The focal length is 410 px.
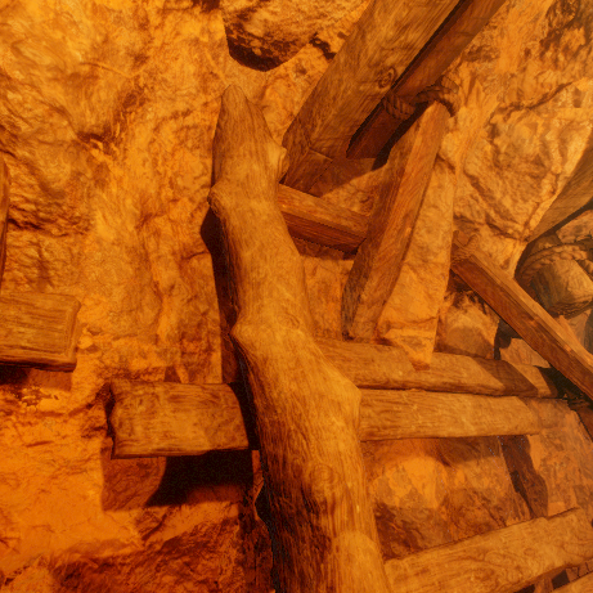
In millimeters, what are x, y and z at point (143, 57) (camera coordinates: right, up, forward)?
(-629, 969, 1730)

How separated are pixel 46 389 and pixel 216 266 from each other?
3.15 ft

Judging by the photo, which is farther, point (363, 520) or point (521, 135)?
point (521, 135)

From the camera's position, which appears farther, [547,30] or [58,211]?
[547,30]

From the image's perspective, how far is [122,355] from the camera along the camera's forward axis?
57.0 inches

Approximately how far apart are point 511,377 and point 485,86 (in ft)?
6.03

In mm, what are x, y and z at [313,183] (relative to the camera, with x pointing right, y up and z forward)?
(83, 581, 2200)

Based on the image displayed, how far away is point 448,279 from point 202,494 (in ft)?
6.70

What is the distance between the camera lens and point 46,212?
134cm

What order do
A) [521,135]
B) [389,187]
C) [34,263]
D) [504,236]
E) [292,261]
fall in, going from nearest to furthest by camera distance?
[34,263]
[292,261]
[389,187]
[521,135]
[504,236]

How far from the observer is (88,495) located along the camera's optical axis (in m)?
1.29

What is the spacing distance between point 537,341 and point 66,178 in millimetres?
2733

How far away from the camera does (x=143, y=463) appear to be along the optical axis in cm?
144

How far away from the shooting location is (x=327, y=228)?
215 cm

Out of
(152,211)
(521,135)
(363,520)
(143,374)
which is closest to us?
(363,520)

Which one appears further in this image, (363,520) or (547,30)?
(547,30)

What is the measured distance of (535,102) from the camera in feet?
8.52

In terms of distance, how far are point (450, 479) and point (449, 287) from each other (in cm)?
130

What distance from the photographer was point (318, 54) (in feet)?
6.93

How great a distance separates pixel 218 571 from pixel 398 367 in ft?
4.25

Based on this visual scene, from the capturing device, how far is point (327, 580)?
40.7 inches

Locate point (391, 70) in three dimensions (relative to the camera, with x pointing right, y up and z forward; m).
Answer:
(0.39, 0.93, 1.79)

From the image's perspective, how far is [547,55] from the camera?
95.3 inches
